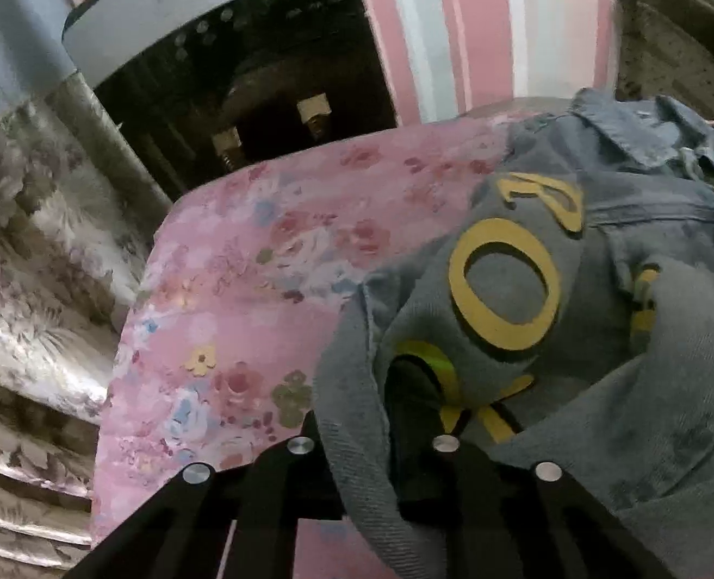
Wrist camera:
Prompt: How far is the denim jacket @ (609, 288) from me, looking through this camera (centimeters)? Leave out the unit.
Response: 12.2

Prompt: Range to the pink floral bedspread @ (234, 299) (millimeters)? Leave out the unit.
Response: 214

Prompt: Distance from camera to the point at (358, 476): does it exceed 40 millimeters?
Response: Yes.

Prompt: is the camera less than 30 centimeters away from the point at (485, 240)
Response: Yes.

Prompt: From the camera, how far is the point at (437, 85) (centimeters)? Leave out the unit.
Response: 63.1

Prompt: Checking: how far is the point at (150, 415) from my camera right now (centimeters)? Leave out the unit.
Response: 18.1

